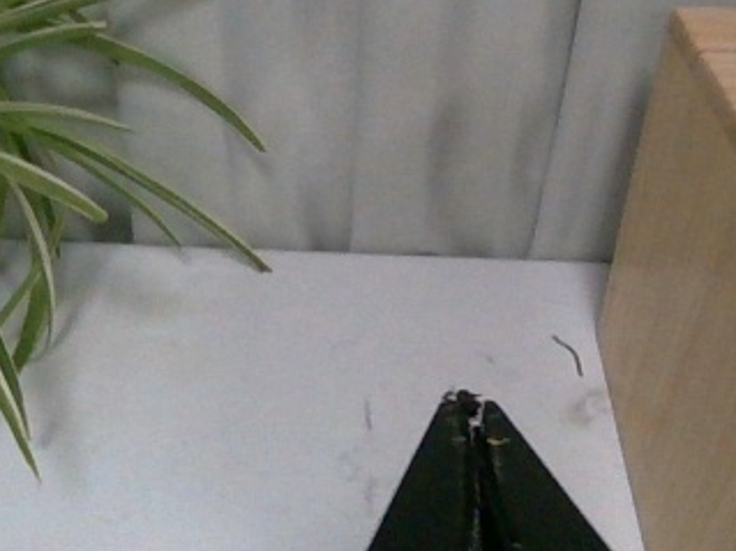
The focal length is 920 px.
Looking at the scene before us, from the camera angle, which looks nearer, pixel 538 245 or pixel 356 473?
pixel 356 473

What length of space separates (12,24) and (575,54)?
29.2cm

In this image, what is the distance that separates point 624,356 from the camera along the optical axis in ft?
1.568

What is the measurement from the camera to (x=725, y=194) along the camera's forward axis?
343mm

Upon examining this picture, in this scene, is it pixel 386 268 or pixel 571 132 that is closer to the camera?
pixel 571 132

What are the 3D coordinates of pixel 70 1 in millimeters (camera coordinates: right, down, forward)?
(-150, -139, 456)

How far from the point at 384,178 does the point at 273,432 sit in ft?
0.566

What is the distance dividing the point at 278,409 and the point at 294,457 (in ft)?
0.112

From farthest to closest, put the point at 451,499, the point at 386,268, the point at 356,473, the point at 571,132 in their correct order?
the point at 386,268
the point at 571,132
the point at 356,473
the point at 451,499

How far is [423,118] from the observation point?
1.740 feet

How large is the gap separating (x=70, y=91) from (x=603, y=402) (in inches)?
13.46

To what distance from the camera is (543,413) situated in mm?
500

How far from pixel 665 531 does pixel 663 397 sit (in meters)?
0.056

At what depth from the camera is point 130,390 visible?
0.495 meters

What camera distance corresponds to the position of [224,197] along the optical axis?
0.573 m

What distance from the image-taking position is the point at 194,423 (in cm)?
48.1

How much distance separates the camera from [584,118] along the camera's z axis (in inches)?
20.27

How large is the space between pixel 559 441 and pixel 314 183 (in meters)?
0.213

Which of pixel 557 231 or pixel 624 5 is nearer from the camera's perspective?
pixel 624 5

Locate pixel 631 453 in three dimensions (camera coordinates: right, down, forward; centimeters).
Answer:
(13.1, 8.8, 46.4)

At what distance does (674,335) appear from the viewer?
397mm

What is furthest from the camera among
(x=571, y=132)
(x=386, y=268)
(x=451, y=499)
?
(x=386, y=268)

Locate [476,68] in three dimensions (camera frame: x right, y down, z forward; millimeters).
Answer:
(60, -116, 506)
